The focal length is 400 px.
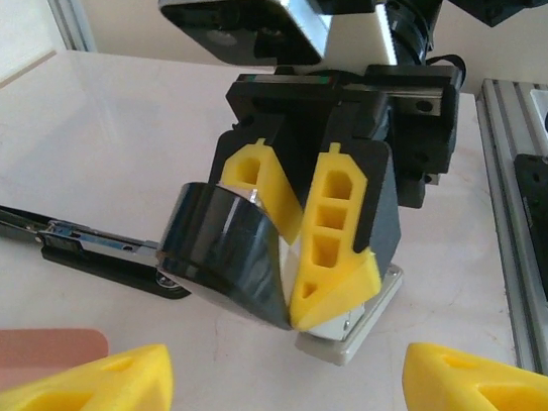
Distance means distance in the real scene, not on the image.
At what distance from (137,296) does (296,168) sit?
0.23 metres

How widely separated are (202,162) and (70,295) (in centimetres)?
20.5

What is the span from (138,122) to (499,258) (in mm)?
457

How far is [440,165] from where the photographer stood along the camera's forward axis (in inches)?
6.29

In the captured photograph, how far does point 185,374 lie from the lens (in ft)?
0.93

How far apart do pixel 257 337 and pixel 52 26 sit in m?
0.71

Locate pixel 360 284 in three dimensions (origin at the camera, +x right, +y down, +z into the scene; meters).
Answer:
(0.030, 0.027, 0.135)

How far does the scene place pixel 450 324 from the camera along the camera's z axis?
0.31 m

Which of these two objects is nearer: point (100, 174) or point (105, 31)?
point (100, 174)

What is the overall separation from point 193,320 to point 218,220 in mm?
241

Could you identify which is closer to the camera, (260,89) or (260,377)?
(260,89)

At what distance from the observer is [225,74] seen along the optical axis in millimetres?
641

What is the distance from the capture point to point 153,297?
334 mm

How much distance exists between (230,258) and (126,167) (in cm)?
40.8

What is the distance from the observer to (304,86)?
0.16 metres

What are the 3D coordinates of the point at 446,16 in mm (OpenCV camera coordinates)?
(252, -275, 577)

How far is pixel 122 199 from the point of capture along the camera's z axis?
0.43 m

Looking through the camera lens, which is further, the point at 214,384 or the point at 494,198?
the point at 494,198

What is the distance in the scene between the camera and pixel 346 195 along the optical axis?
142mm

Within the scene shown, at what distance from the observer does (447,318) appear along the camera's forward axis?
0.31 meters

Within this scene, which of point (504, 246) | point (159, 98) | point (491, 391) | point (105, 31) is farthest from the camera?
point (105, 31)

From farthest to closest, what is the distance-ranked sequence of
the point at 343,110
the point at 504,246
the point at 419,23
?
the point at 504,246 > the point at 419,23 > the point at 343,110

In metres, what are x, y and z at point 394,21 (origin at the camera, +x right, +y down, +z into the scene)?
(0.055, -0.084, 0.182)
